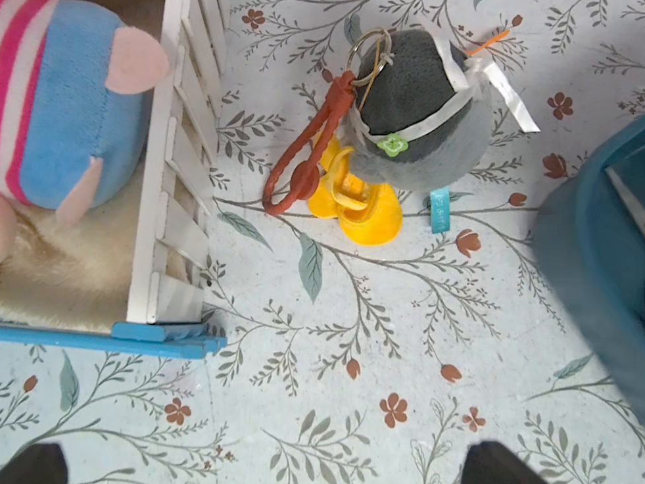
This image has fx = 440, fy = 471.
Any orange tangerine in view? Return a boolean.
False
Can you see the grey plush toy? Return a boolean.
True
